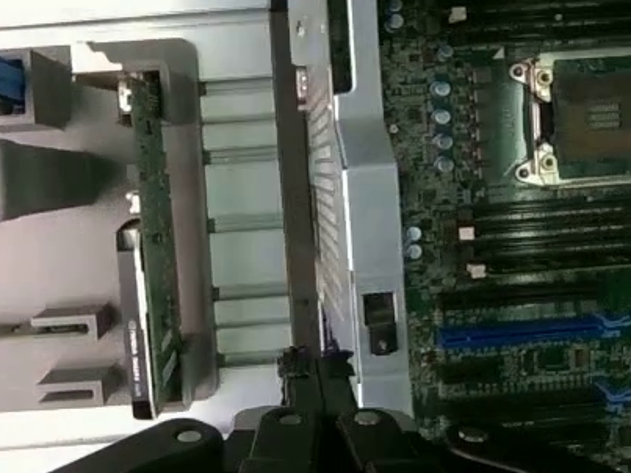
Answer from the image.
Which sits in front relative to the camera, the gpu @ (149, 216) or the spot at (279, 470)?
That's the spot at (279, 470).
Tell me which of the spot at (584, 469) and the spot at (443, 328) is more distant from the lens.
The spot at (443, 328) is deeper.
Measure the spot at (279, 470) to the gpu @ (149, 216), straight line.
8.1 inches or so.
Give me the depth of the spot at (520, 240).
13.7 inches.
Camera distance of the spot at (199, 334)?
The camera is 14.0 inches from the spot at (199, 334).
What's the 3D distance the spot at (520, 240) to the spot at (353, 346)?
About 7.2 inches, straight-line.
Which is nearest the camera out of the spot at (420, 303) and the spot at (353, 346)?
Looks like the spot at (353, 346).
What's the as-the-crow-flies distance from the spot at (199, 334) to the spot at (443, 328)?
That's roughly 5.4 inches.
